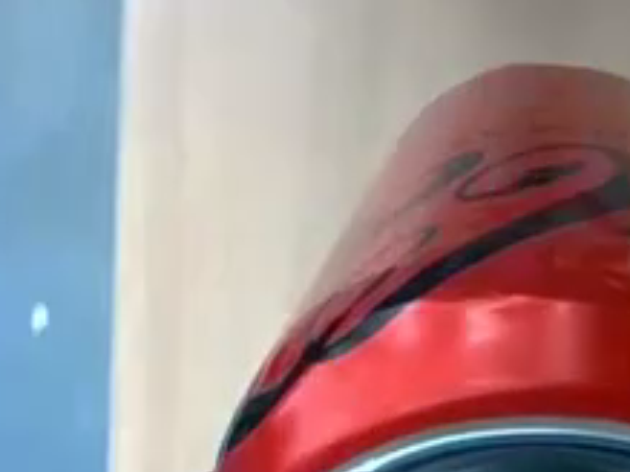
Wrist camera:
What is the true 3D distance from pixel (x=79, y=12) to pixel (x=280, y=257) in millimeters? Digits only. 1472
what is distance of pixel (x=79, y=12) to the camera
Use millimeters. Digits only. 1665
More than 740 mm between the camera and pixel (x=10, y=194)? yes
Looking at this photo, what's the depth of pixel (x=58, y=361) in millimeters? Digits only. 1734
